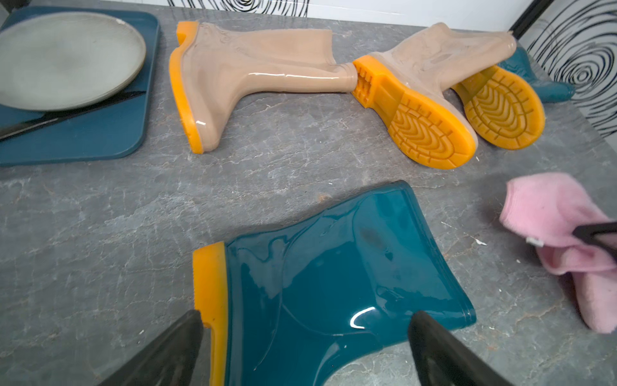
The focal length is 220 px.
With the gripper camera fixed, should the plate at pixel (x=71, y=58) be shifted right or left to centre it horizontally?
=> right
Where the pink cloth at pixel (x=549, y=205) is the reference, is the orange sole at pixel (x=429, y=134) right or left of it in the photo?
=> left
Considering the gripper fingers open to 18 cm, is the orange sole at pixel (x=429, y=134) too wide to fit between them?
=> No.
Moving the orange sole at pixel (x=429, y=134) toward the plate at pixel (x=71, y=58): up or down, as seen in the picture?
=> up
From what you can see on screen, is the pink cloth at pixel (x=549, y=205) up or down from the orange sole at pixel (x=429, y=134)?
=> down
